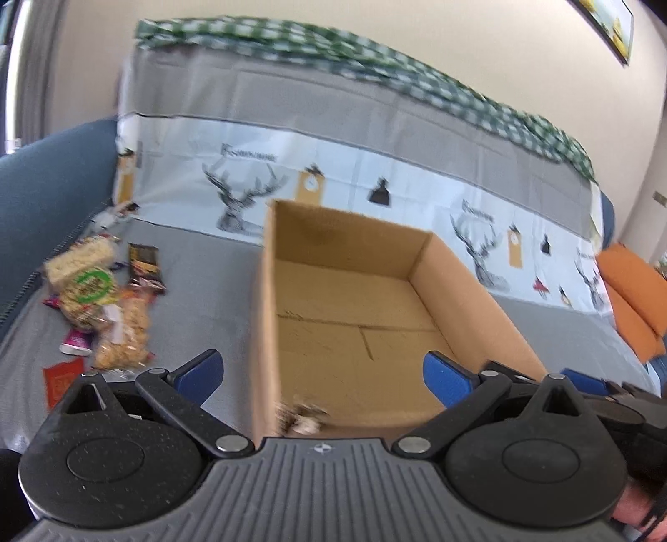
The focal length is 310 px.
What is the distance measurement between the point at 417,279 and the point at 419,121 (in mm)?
431

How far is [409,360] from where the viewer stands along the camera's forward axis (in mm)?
389

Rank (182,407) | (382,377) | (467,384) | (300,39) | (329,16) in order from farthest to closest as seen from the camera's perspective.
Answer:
(329,16), (300,39), (382,377), (467,384), (182,407)

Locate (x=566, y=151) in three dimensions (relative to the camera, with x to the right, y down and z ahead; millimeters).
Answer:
(879, -463, 802)

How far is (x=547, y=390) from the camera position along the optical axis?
72 millimetres

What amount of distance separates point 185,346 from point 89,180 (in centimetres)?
35.2

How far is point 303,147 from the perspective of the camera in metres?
0.659

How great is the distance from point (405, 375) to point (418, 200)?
0.503 meters

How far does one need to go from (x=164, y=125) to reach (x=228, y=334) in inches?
20.24

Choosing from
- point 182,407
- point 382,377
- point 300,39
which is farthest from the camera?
point 300,39

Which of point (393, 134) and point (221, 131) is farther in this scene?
point (393, 134)

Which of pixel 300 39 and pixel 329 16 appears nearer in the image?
pixel 300 39

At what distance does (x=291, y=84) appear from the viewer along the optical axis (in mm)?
603

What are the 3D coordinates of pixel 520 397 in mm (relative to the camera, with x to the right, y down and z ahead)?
(60, 36, 76)

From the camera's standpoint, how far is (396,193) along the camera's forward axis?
723 mm

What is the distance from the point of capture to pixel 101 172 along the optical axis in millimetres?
434

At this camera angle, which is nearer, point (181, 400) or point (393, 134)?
point (181, 400)

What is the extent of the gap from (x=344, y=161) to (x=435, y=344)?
464 mm

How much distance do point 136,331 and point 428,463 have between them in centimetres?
32.2

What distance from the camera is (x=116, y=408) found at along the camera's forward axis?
6.4 centimetres

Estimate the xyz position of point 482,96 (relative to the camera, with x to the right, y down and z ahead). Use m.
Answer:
(0.472, -0.547, 0.726)

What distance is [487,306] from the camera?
0.369 meters

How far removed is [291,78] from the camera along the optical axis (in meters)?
0.597
